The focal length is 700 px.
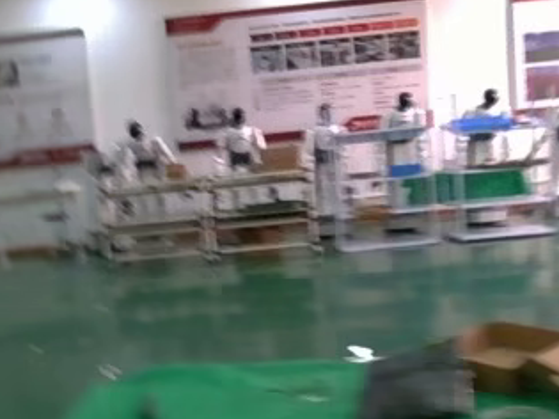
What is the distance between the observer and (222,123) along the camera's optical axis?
877.4 cm

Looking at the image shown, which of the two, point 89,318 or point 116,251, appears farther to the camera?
point 116,251

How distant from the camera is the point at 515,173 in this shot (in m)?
7.311

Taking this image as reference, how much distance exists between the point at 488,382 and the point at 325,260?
5.759 m

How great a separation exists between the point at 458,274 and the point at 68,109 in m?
5.262

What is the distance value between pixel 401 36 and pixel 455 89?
91.9 centimetres

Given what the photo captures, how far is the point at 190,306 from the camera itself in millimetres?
5465

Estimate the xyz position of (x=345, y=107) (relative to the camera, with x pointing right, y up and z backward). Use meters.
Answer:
(0.795, 1.251, -8.803)

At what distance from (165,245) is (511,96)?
4.580 meters

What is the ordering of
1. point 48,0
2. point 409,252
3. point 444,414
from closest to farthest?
point 444,414
point 409,252
point 48,0

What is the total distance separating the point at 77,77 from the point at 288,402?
8.096 meters

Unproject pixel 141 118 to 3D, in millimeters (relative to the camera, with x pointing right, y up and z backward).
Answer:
(-1745, 1143, -8716)

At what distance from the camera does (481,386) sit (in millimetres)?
1209

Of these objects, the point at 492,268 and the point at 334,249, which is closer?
the point at 492,268

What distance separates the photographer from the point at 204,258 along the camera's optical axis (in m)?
7.555

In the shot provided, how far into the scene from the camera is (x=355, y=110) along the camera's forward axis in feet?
28.886

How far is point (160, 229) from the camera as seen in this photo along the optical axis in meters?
7.618

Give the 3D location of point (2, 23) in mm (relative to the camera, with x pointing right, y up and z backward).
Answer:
(-3456, 2317, -8529)

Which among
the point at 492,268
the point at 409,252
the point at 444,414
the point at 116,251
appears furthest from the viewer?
the point at 116,251

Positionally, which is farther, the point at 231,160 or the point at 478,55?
the point at 478,55

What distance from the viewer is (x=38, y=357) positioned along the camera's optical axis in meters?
4.280

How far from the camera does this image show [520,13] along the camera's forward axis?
874.4cm

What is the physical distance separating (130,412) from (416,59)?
8117 millimetres
